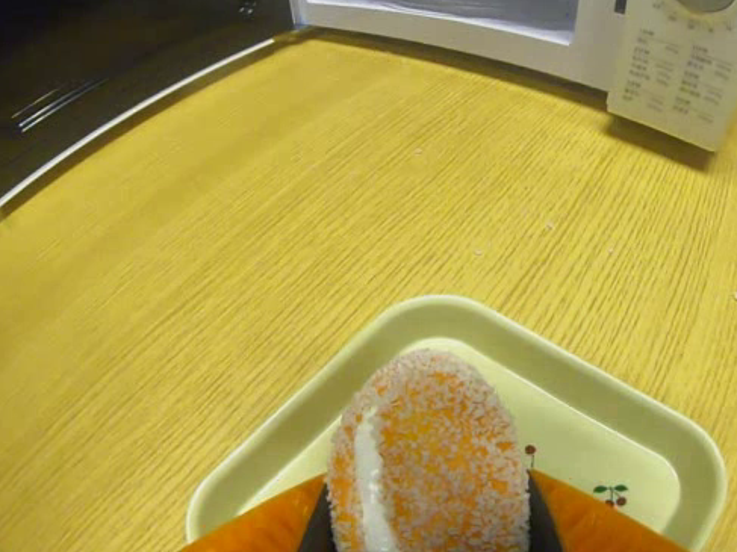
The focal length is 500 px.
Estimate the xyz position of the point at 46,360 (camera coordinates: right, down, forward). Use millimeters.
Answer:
(-167, 47, 206)

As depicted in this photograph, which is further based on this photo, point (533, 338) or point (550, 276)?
point (550, 276)

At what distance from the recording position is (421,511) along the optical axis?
0.336ft

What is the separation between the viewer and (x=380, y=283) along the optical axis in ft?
0.708

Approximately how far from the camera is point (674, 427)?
13.9cm

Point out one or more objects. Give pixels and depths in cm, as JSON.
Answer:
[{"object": "sugared doughnut", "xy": [432, 508], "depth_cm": 10.3}]

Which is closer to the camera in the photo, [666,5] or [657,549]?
[657,549]

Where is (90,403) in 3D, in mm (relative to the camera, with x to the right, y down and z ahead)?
(-129, 64, 189)

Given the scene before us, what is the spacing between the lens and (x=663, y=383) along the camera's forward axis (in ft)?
0.538

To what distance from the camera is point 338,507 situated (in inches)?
4.47

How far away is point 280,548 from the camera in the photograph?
0.101 m

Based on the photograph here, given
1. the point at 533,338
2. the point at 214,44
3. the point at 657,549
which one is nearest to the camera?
the point at 657,549

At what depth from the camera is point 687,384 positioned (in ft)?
0.528

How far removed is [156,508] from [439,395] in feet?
0.416

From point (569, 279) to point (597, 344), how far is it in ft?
0.126

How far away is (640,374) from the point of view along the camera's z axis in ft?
0.552

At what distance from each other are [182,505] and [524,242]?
19.9 centimetres

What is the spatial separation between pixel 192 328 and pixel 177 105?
246mm
